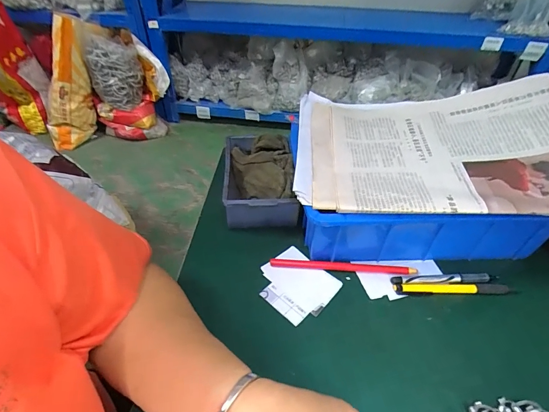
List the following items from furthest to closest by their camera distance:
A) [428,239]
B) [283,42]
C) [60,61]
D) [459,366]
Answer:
[60,61] > [283,42] > [428,239] > [459,366]

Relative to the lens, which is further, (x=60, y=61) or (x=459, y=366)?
(x=60, y=61)

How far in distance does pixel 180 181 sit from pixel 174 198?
0.130 metres

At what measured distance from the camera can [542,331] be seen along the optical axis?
342 mm

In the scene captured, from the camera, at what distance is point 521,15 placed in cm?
137.3

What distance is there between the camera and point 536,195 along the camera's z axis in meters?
0.322

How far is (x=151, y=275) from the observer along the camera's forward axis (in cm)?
30.1

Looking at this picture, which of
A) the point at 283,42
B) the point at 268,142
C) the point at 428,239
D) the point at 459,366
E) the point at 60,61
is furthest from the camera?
the point at 60,61

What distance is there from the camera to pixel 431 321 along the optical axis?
13.58 inches

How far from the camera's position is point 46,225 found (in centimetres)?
17.4

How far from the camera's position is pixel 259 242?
42.1 cm

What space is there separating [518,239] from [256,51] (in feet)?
6.923

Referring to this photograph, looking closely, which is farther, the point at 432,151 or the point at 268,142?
the point at 268,142

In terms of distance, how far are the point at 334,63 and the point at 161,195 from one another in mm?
1162

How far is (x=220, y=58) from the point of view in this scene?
250.0cm

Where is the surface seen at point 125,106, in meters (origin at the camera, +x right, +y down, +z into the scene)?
(-1.117, -0.745, 2.493)

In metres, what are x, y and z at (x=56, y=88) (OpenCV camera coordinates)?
(-1.423, -0.763, 2.165)

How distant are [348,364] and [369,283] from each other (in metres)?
0.103

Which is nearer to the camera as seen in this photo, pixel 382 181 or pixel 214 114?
pixel 382 181

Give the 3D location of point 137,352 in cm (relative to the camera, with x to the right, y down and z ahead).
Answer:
(-10.2, 11.0, 24.1)

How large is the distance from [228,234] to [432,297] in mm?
250

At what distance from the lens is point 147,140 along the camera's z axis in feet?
7.728

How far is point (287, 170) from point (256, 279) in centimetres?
14.5
